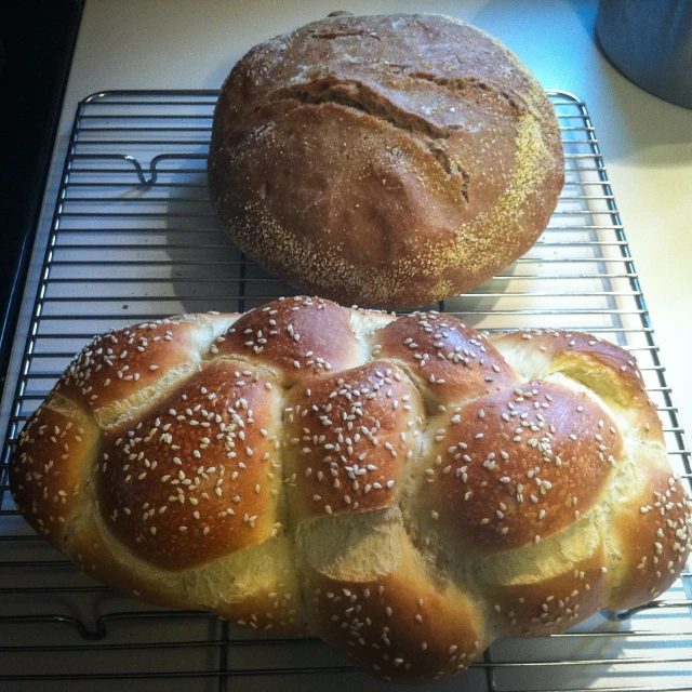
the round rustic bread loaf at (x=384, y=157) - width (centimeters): 20
